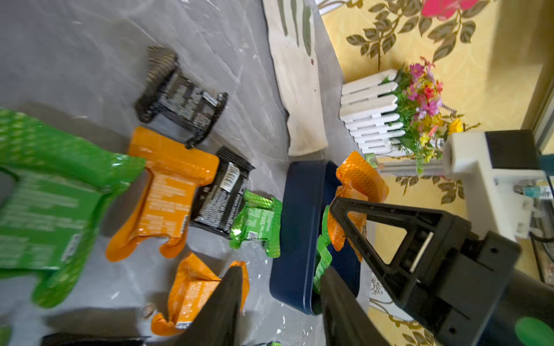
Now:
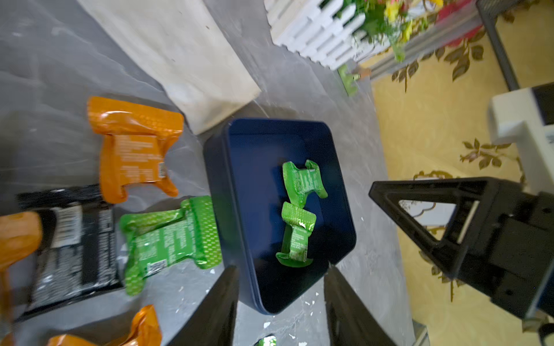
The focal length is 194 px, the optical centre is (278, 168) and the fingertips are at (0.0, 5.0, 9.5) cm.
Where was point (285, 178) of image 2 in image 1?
[324, 217]
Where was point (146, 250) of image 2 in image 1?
[252, 220]
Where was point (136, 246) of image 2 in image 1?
[246, 213]
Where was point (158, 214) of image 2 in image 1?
[260, 198]
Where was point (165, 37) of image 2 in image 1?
[298, 86]
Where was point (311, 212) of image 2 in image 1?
[330, 254]
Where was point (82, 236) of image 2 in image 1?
[232, 189]
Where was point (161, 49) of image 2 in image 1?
[294, 93]
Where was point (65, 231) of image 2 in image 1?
[228, 180]
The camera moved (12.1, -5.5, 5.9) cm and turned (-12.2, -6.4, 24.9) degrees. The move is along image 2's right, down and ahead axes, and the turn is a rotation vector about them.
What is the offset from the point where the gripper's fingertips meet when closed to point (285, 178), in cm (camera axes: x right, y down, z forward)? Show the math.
In image 1: (324, 217)
Lens distortion: small
Corrected for the turn = (324, 217) rotated by (12.2, 6.4, -24.9) degrees = (354, 148)
Shift in x = 354 − 285 = 69 px
Pixels from centre = 354 − 278 = 76 px
Depth = (focal length × move right − pixels from centre × move ahead) / shift = (194 × 12.1 − 76 × 5.9) / 69 = (2347.4 − 448.4) / 69 = 1899 / 69 = 27.5 cm
Right of the camera = (x − centre x) × depth / focal length = (285 − 278) × 27.5 / 194 = 1.0 cm
Down from the camera = (y − centre y) × depth / focal length = (178 − 168) × 27.5 / 194 = 1.4 cm
From the fingertips = (right, down, depth) − fingertips = (1.0, 1.4, 27.5) − (0.0, 5.0, 9.5) = (1.0, -3.6, 18.0) cm
Would the fingertips close on that exact spot? no
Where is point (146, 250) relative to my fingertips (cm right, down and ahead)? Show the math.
In image 1: (252, 220)
Lens distortion: small
Corrected for the turn = (252, 220) rotated by (12.2, 6.4, -24.9) degrees = (288, 180)
Shift in x = 288 − 146 = 142 px
Pixels from centre = 288 − 278 = 10 px
Depth = (focal length × move right − pixels from centre × move ahead) / shift = (194 × 12.1 − 10 × 5.9) / 142 = (2347.4 − 59) / 142 = 2288.4 / 142 = 16.1 cm
Right of the camera ≈ -11.0 cm
Down from the camera ≈ 6.4 cm
From the fingertips = (right, down, depth) − fingertips = (-11.0, 6.4, 16.1) − (0.0, 5.0, 9.5) = (-11.0, 1.4, 6.6) cm
Would the fingertips close on that exact spot? no
